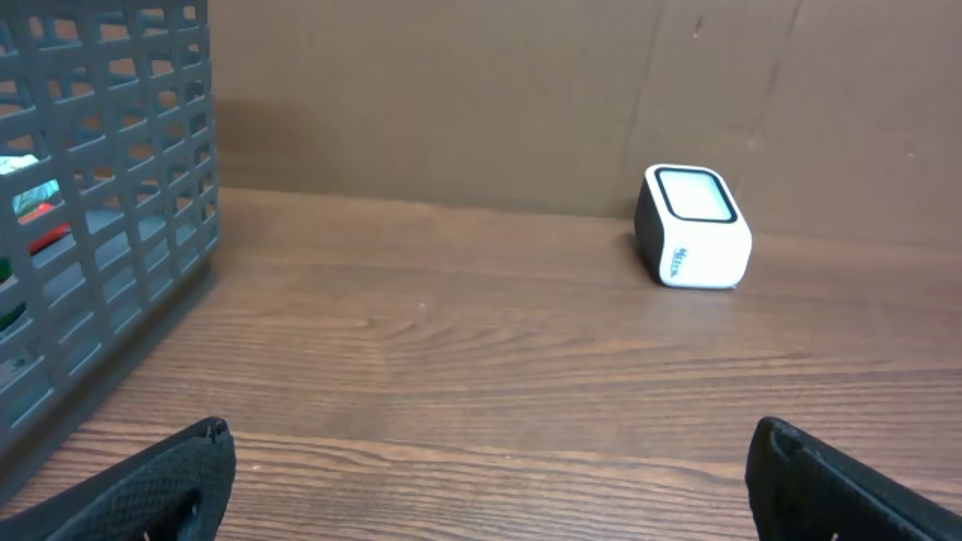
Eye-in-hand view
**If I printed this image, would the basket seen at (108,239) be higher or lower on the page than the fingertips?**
Higher.

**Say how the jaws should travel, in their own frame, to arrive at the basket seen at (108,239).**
Left 0.211 meters, down 0.032 meters, forward 0.182 meters.

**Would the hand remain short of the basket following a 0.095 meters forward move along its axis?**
Yes.

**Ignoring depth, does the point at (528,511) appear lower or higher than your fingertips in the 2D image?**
Lower.

